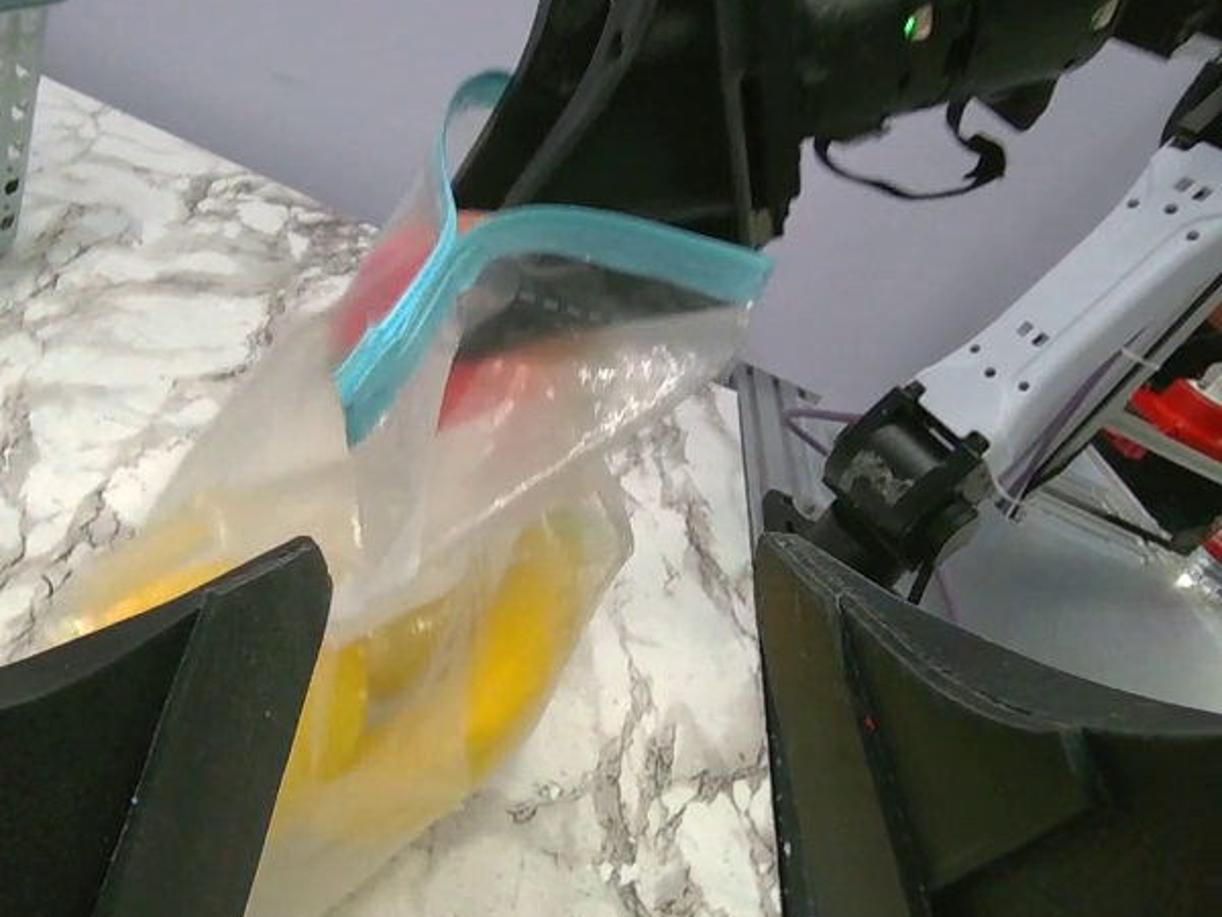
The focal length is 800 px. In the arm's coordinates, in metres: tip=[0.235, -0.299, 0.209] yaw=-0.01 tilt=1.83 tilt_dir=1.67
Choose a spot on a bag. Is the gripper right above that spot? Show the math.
Bag: at (432, 426)
Going straight down, the gripper lands: below the picture
Offset right in the picture ≈ -0.024 m
Offset up in the picture ≈ 0.059 m
Picture right, in the arm's axes = (cos(yaw), sin(yaw)) = (cos(-0.01), sin(-0.01)) = (1.000, -0.010)
Picture up, in the arm's axes = (-sin(yaw), cos(yaw)) = (0.010, 1.000)
Move = offset right × picture right + offset up × picture up = -0.024 × (1.000, -0.010) + 0.059 × (0.010, 1.000) = (-0.023, 0.059) m
Target = tip + move = (0.235, -0.299) + (-0.023, 0.059) = (0.212, -0.240) m
Distance to move = √((-0.023)² + 0.059²) = 0.063 m
Lined up (within 0.02 m)? 0.063 ≥ 0.02, so no
